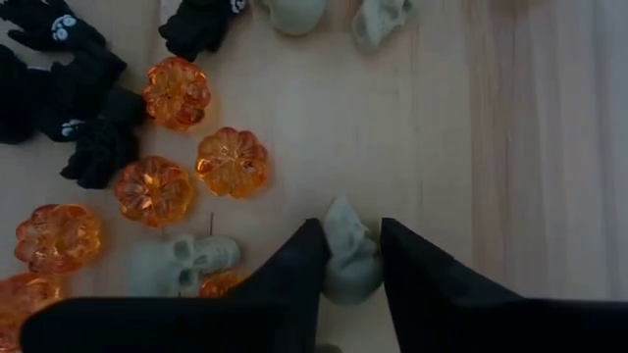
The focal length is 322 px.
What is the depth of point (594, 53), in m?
0.12
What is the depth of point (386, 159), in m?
0.12
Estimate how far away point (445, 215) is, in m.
0.12
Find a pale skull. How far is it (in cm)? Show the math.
Pixel: (345, 246)
Opposite edges: (353, 208), (353, 304)
Apparent span = 304 − 208 = 96 px
Actual span ≈ 2.9 cm
Depth = focal length × actual span ÷ apparent span = 322 × 2.9 ÷ 96 = 9.7 cm
